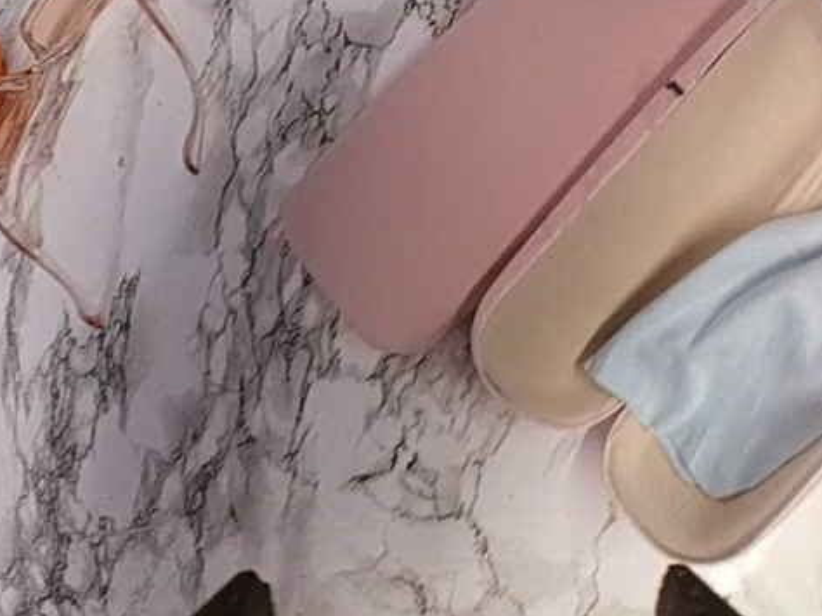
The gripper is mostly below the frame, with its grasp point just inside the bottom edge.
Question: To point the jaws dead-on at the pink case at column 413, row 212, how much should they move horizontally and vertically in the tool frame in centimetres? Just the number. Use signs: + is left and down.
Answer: 1, -4

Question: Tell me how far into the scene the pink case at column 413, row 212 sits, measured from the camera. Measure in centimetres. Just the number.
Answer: 17

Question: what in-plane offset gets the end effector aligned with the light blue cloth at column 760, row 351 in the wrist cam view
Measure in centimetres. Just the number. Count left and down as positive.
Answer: -9, -1

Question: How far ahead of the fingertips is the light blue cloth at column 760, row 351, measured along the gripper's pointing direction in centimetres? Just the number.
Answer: 7

